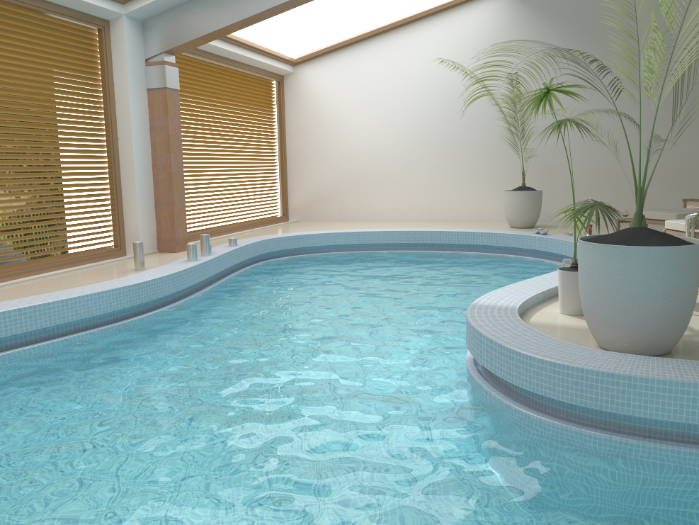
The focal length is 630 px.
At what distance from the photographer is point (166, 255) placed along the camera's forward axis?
8325 mm

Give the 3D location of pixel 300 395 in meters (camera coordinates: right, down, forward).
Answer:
(-0.29, 0.80, 3.79)

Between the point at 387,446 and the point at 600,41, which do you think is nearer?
the point at 387,446

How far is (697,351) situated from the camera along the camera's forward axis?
12.0 ft

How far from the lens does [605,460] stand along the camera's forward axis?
288cm

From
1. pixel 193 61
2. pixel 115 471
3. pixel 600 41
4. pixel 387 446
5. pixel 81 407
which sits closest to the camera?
pixel 115 471

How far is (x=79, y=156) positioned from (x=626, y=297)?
22.1 ft

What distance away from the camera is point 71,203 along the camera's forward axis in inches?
306

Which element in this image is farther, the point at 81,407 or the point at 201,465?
the point at 81,407

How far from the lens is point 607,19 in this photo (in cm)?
1091

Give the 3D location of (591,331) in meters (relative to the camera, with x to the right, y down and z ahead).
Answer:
(1.44, 0.41, 3.74)

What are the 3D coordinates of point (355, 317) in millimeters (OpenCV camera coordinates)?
(58, 503, 5728)

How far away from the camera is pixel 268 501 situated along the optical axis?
2.59 meters

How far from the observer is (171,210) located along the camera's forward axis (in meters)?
8.48

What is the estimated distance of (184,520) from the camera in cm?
246

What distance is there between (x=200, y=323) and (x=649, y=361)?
3756mm

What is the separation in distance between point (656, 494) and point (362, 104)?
35.3ft

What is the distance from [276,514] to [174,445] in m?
0.88

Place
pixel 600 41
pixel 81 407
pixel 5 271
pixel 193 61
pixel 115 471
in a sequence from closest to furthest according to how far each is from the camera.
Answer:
1. pixel 115 471
2. pixel 81 407
3. pixel 5 271
4. pixel 193 61
5. pixel 600 41

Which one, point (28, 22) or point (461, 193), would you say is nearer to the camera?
point (28, 22)

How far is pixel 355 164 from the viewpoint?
501 inches

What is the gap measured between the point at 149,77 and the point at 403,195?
18.9 feet

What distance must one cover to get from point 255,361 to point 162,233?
4648 millimetres
